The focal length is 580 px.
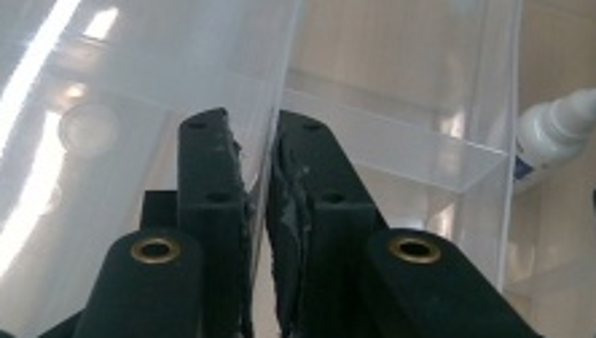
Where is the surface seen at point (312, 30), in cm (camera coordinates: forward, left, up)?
(35.4, -0.8, 8.3)

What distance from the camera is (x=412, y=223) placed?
31.2 centimetres

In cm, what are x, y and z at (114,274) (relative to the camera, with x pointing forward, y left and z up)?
(7.0, 2.3, -1.3)

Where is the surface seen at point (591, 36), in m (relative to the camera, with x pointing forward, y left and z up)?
(0.389, -0.178, 0.082)

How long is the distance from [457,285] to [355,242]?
0.058 feet

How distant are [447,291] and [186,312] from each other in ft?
0.100

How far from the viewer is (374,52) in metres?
0.355

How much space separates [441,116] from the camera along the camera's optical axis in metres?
0.346

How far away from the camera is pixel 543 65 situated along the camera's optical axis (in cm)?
37.5

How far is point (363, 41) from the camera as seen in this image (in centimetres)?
35.7

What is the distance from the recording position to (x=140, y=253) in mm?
76

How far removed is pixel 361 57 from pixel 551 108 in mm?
111

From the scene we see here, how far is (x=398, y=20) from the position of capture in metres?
0.368

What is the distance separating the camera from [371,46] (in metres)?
0.357

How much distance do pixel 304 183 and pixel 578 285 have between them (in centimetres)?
27.4

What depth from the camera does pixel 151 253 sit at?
7.8cm

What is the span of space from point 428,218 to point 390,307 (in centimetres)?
24.9
